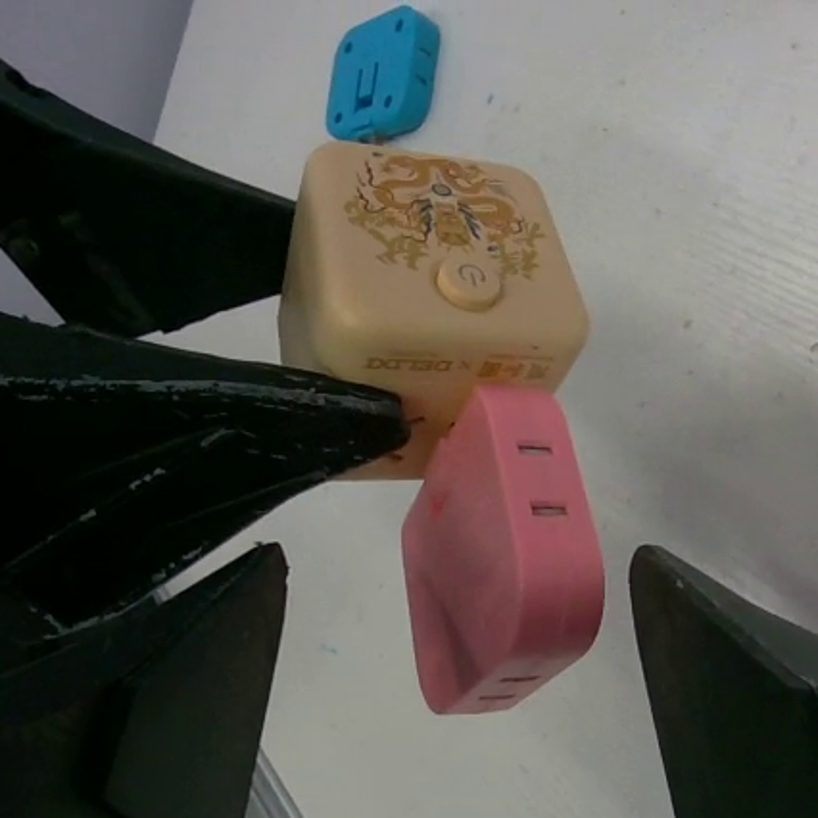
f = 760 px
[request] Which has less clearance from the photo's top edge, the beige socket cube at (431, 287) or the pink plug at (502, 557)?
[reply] the beige socket cube
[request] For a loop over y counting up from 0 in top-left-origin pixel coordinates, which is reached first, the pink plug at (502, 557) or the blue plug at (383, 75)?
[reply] the blue plug
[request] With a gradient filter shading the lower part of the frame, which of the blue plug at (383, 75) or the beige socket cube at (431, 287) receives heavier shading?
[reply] the beige socket cube
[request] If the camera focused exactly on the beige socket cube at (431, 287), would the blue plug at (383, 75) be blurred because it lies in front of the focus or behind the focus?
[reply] behind the focus
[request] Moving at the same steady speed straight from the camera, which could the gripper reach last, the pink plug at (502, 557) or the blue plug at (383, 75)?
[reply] the blue plug
